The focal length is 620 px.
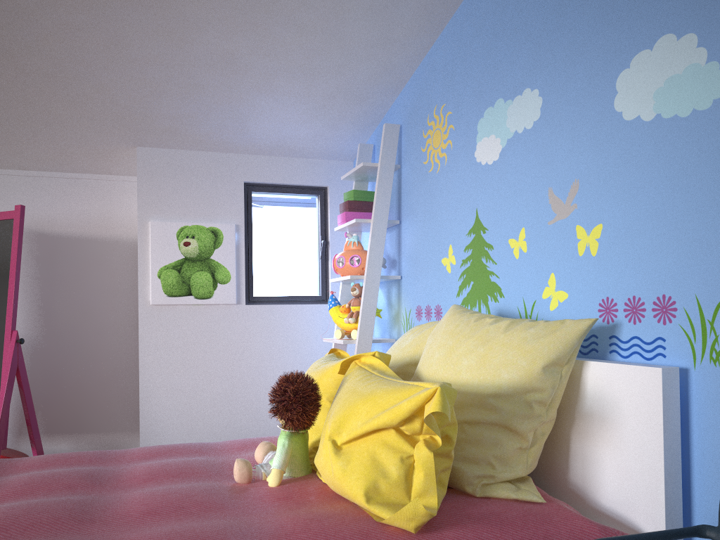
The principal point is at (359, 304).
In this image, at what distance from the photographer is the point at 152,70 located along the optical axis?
2676mm

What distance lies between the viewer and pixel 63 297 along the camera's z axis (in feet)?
11.5

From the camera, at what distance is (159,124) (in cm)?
310

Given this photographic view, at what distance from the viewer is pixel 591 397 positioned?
1637 millimetres

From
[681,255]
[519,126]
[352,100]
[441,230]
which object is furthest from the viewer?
[352,100]

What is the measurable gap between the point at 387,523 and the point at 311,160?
2602 mm

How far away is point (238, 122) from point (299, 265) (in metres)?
0.88

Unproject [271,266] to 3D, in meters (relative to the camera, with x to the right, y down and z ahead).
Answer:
(-0.51, -0.22, 3.58)

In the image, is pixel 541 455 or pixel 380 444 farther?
pixel 541 455

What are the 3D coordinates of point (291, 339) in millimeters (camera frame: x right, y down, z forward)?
(-390, 203, 3545)

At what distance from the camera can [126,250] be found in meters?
3.61

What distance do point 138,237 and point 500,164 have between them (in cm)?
199

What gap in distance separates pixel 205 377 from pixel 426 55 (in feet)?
6.51

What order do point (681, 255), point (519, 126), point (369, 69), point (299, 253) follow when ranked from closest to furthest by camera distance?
point (681, 255) → point (519, 126) → point (369, 69) → point (299, 253)

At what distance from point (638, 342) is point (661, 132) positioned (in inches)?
20.6

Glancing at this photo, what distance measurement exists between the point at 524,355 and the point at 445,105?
4.43 ft

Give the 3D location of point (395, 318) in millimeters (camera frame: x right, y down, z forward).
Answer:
(177, 69, 3107)

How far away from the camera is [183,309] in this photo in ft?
11.0

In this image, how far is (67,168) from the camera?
11.3 ft

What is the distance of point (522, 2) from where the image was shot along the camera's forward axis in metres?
2.06

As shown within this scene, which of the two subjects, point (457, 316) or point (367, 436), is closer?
point (367, 436)

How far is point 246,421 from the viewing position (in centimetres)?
345
